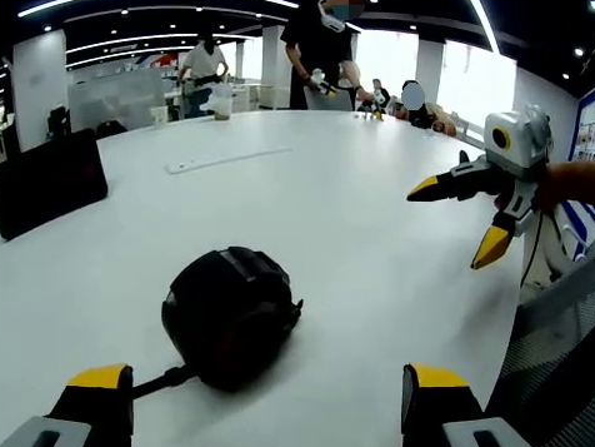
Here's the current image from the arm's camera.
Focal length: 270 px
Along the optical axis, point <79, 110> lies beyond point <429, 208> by 10.7 inches.
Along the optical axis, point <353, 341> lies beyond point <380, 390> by 1.5 inches.
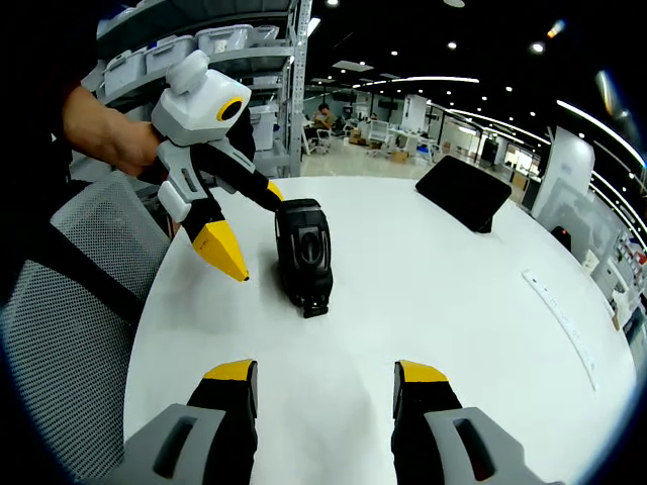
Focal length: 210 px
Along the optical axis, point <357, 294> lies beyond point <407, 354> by 2.1 inches.
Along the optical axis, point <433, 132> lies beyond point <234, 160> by 165.8 inches.
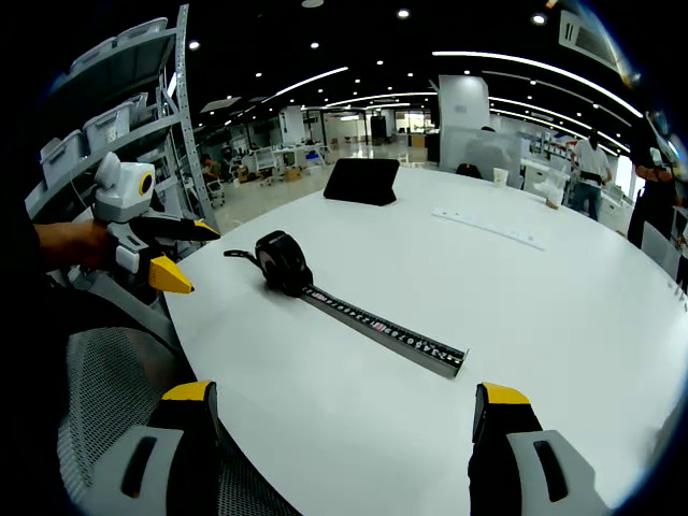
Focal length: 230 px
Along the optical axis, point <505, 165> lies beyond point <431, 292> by 21.0 inches.
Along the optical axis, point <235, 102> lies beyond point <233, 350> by 136.5 inches.
